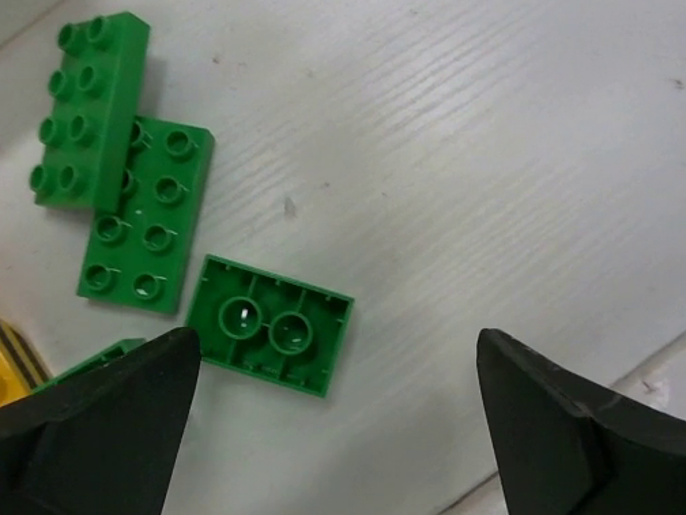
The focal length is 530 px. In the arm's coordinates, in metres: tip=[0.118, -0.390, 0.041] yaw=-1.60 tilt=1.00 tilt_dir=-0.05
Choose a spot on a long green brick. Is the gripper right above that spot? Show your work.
Long green brick: at (94, 87)
Going straight down, the gripper lands at: (344, 341)
Offset right in the picture ~ -0.076 m
Offset up in the picture ~ 0.078 m
Picture right, in the arm's axes = (cos(yaw), sin(yaw)) = (cos(-1.60), sin(-1.60)) = (-0.029, -1.000)
Picture up, in the arm's axes = (-sin(yaw), cos(yaw)) = (1.000, -0.029)
Move = offset right * picture right + offset up * picture up = -0.076 * (-0.029, -1.000) + 0.078 * (1.000, -0.029) = (0.080, 0.074) m
Goal = tip + move = (0.118, -0.390) + (0.080, 0.074) = (0.198, -0.316) m
Length of the move = sqrt(0.080**2 + 0.074**2) = 0.109 m
Lined up (within 0.02 m)? 0.109 >= 0.02, so no
